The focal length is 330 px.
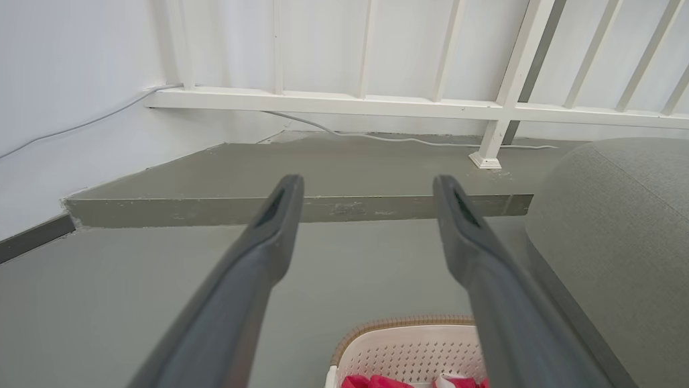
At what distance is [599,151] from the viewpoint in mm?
526

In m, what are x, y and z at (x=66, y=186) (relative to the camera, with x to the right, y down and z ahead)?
(-0.551, -0.013, 0.649)

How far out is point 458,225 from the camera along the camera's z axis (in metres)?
0.08

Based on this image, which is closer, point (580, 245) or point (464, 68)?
point (580, 245)

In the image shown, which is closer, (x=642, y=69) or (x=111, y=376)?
(x=111, y=376)

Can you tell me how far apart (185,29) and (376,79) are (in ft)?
1.76

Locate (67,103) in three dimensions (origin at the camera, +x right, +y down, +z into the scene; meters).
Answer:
(-0.500, -0.162, 0.577)

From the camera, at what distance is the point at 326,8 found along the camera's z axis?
84.8 cm

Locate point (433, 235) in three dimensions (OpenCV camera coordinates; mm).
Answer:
(211, 97, 778)

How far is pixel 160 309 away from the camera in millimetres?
583

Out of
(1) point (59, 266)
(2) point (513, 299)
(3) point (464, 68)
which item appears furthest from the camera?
(3) point (464, 68)

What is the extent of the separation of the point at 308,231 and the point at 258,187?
15.3 centimetres

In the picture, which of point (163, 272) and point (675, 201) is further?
point (163, 272)

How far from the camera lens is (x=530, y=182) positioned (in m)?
0.87

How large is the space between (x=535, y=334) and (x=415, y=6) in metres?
0.99

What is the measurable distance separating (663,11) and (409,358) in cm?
114.6

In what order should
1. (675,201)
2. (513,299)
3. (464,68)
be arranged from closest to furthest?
1. (513,299)
2. (675,201)
3. (464,68)

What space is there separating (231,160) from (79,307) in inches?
16.59

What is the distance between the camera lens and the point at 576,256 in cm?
53.0

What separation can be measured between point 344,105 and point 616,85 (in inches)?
33.85

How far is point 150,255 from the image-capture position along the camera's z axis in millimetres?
671

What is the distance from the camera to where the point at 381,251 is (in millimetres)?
729

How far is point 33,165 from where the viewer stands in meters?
0.58
